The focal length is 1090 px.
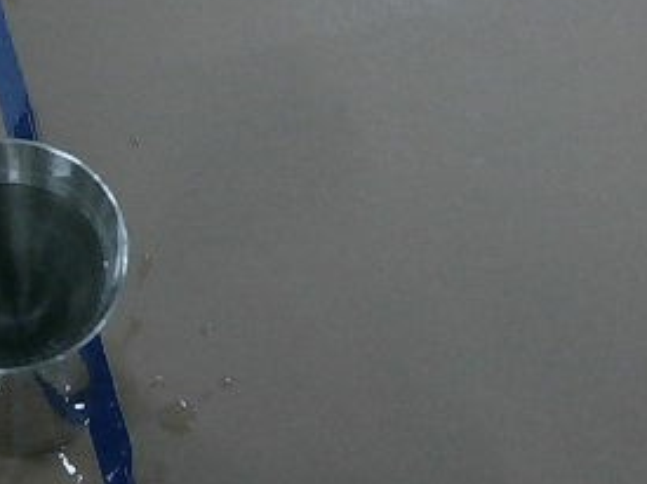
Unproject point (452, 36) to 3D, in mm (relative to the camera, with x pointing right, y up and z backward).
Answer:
(45, 72, -387)

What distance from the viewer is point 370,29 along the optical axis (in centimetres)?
38.1

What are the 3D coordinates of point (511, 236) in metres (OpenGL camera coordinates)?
(0.061, 0.002, -0.363)

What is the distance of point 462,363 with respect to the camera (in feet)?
1.124

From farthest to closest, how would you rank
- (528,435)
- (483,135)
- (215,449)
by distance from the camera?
(483,135) → (528,435) → (215,449)

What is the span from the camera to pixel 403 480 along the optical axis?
1.065ft

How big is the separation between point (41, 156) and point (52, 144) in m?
0.127

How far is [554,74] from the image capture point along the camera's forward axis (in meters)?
0.390

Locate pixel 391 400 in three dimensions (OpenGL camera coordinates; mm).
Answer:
(20, -48, -333)

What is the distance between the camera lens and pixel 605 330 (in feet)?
1.172

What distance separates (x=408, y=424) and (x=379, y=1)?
15.0cm

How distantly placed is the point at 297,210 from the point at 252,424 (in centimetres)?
7.1

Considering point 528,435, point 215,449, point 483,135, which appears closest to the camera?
point 215,449

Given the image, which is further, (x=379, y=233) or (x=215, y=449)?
(x=379, y=233)

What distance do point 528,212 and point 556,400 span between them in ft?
0.208

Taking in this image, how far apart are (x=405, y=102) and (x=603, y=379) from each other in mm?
111

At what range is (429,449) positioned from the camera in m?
0.330

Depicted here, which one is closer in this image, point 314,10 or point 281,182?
point 281,182

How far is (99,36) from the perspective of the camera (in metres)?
0.358

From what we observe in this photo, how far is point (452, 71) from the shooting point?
1.253 ft

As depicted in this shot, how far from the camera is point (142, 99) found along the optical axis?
35.2 cm

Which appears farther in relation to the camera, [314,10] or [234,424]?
[314,10]

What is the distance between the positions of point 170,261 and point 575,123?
0.150 meters
